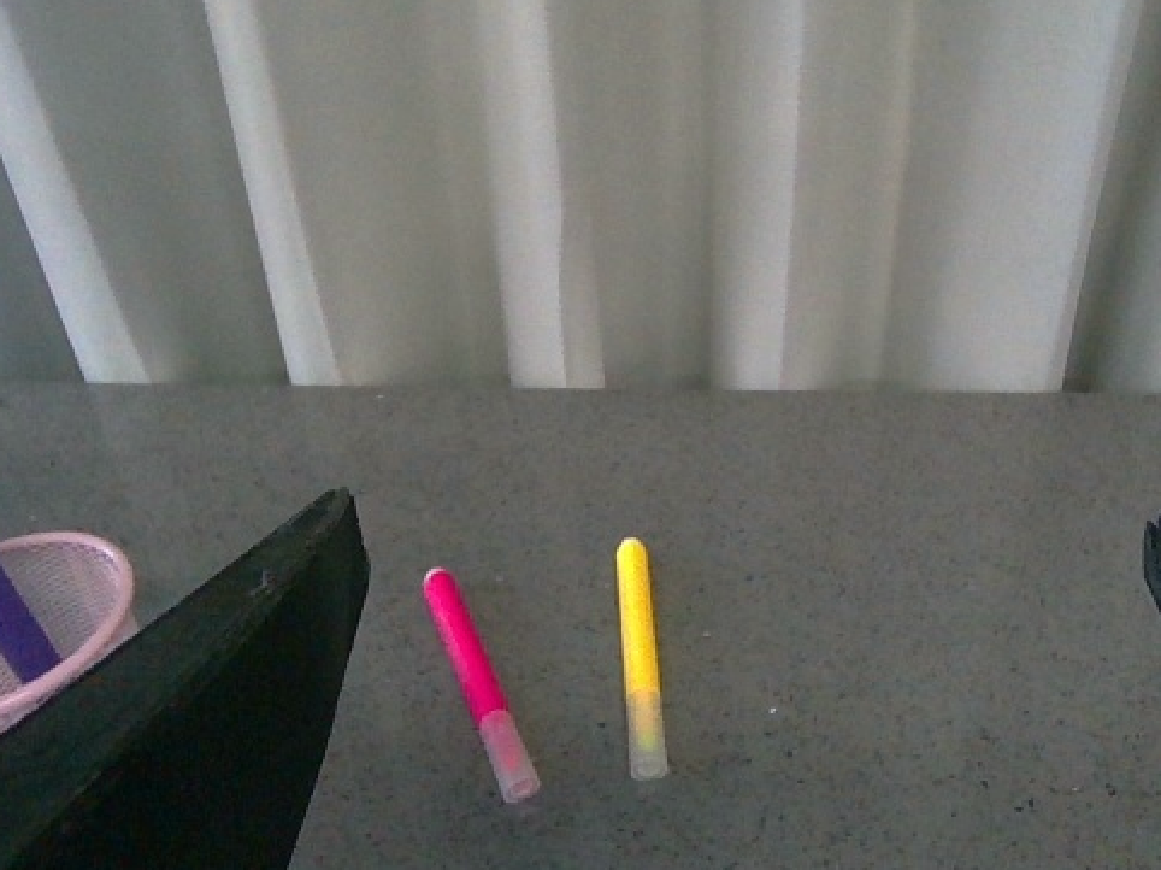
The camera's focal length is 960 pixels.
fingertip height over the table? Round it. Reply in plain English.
The tool tip's height over the table is 29 centimetres.
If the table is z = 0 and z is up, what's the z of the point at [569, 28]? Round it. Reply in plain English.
The point at [569, 28] is 24 centimetres above the table.
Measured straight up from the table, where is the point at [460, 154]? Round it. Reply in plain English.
Measured up from the table, the point at [460, 154] is at 15 centimetres.
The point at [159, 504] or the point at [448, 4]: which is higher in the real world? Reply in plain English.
Of the point at [159, 504] and the point at [448, 4], the point at [448, 4] is higher.
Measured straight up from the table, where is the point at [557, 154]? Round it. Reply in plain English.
Relative to the table, the height of the point at [557, 154] is 17 centimetres.
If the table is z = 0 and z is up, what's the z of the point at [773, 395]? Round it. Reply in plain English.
Measured up from the table, the point at [773, 395] is at 0 centimetres.
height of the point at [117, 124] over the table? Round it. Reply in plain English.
Measured up from the table, the point at [117, 124] is at 18 centimetres.
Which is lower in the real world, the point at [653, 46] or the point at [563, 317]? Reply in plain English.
Of the point at [653, 46] and the point at [563, 317], the point at [563, 317] is lower.
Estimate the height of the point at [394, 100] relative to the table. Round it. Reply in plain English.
Relative to the table, the height of the point at [394, 100] is 19 centimetres.
